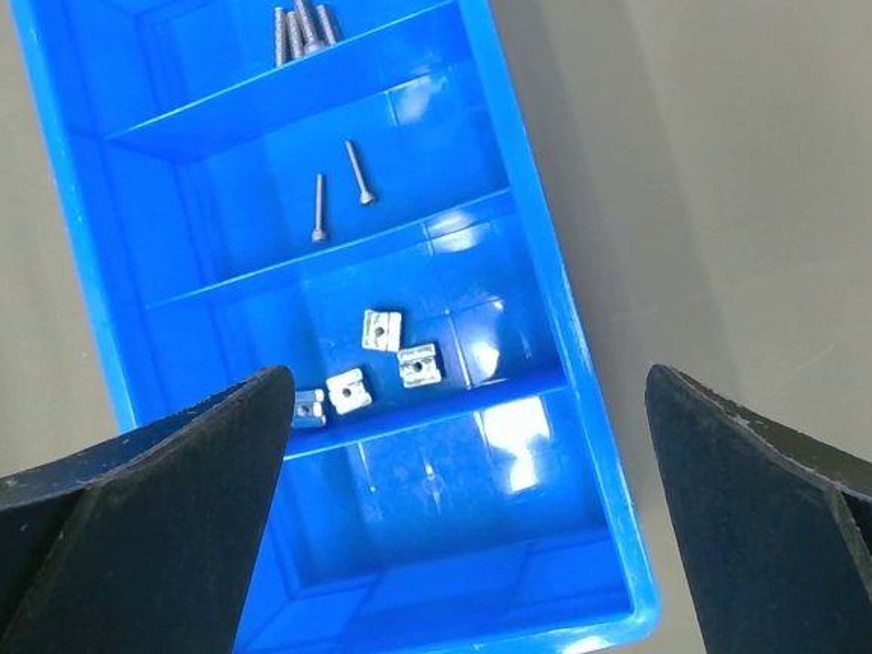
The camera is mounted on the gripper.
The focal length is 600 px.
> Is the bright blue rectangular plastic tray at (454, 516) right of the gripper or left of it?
left
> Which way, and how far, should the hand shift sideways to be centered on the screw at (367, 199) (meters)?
0.055 metres left
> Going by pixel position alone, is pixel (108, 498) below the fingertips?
yes
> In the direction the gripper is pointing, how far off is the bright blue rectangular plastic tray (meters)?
0.029 metres
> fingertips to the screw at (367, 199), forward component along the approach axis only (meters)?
0.153 metres
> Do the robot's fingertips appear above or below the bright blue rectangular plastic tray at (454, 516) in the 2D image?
above
